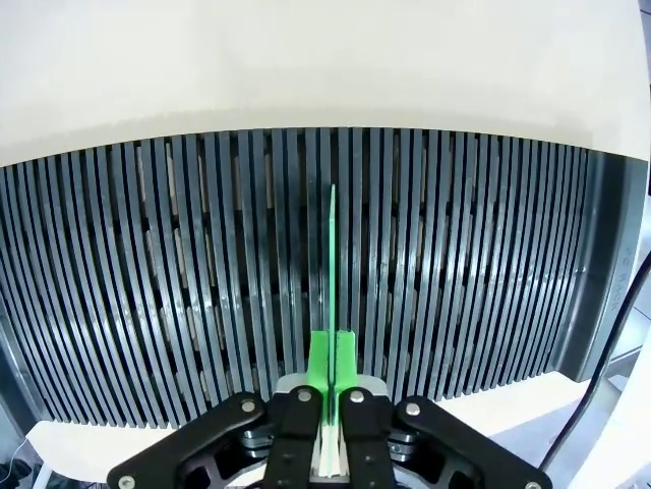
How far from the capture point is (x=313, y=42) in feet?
0.558

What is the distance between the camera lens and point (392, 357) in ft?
0.700

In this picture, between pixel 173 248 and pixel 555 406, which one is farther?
pixel 555 406

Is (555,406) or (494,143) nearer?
(494,143)

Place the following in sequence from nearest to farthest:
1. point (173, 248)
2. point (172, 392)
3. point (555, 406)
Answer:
1. point (173, 248)
2. point (172, 392)
3. point (555, 406)

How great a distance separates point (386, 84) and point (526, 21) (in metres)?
0.117

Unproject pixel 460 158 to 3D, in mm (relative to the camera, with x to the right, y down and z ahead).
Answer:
(73, -51, 182)

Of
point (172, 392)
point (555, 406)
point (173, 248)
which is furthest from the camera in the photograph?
point (555, 406)

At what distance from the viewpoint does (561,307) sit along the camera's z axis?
0.233 metres

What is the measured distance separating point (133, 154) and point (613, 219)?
0.296m

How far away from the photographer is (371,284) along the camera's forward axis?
0.643ft

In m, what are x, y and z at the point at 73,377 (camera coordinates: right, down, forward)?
(-0.161, 0.079, 0.184)

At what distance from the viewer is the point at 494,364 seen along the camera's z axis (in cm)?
23.3

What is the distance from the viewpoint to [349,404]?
9.9cm

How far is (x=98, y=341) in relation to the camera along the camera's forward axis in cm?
18.0

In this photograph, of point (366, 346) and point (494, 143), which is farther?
point (366, 346)

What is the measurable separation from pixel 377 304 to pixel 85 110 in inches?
7.80

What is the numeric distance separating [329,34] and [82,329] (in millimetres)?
215

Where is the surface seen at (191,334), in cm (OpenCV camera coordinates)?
(-7.5, 4.5, 19.1)

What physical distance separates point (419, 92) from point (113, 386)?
255 mm

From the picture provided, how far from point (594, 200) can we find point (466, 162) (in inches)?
4.55

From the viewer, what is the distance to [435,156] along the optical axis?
0.590 ft

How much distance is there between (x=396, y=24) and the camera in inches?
6.80
